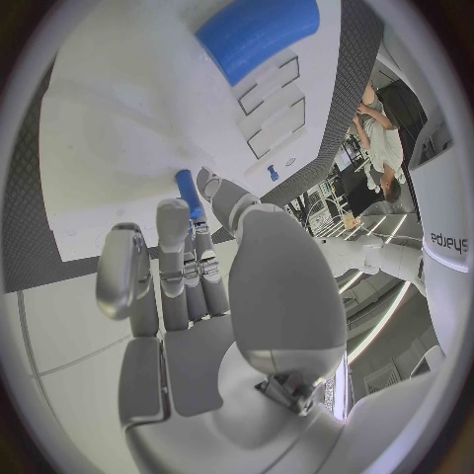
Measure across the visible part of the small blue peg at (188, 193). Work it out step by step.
True span ~ 4.6 cm
Edge pixels: (181, 170), (197, 218)
Apparent span = sqrt((197 - 181)**2 + (218 - 170)**2) = 51 px
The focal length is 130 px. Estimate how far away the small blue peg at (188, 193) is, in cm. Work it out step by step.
Depth = focal length * true span / apparent span = 130 * 4.6 / 51 = 11.7 cm
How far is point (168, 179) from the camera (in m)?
0.131
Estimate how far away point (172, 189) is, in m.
0.148
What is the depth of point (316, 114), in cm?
13.4
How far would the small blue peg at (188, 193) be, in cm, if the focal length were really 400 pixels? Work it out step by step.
Depth = focal length * true span / apparent span = 400 * 4.6 / 51 = 36.1 cm
